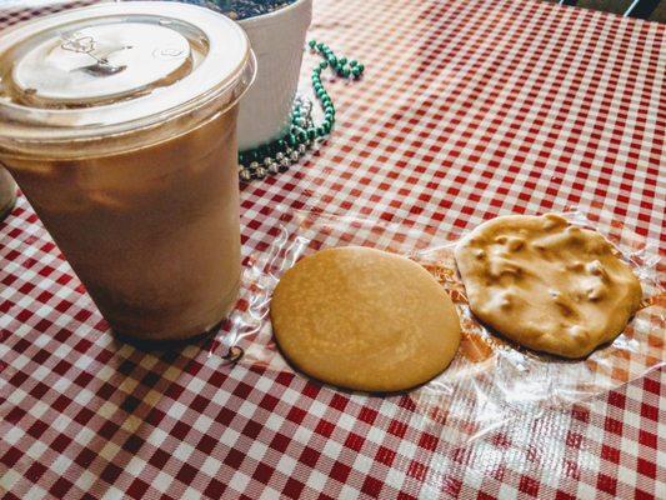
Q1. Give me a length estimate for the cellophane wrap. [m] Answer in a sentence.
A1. Measured end to end, the cellophane wrap is approximately 0.196 m.

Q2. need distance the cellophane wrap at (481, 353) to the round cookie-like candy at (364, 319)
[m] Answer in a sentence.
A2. The round cookie-like candy at (364, 319) lies at a distance from the cellophane wrap at (481, 353) of about 0.056 m.

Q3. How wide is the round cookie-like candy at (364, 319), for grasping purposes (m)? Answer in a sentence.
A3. Side to side, the width of the round cookie-like candy at (364, 319) is about 0.087 m.

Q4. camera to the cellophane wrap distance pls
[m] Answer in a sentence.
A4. The estimated depth of the cellophane wrap from the camera is 0.321 m.

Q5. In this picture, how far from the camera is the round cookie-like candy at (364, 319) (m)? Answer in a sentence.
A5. The depth at the round cookie-like candy at (364, 319) is 0.321 m.

